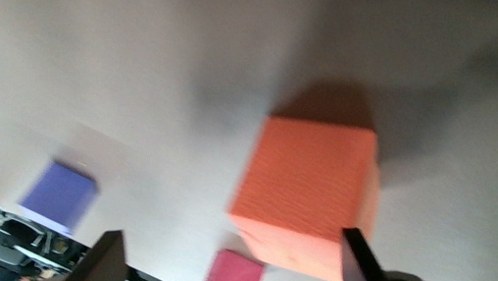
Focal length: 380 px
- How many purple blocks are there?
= There is one purple block.
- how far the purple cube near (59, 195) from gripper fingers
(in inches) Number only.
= 14.2
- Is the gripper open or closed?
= Open
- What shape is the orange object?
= A cube-like block
